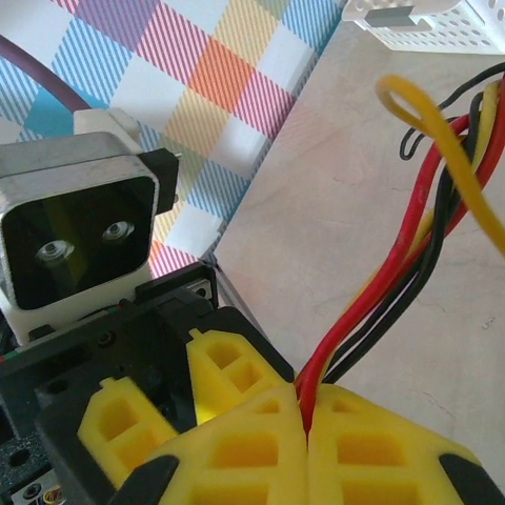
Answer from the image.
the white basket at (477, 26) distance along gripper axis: 0.336 m
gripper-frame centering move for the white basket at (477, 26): right by 0.149 m, then up by 0.092 m
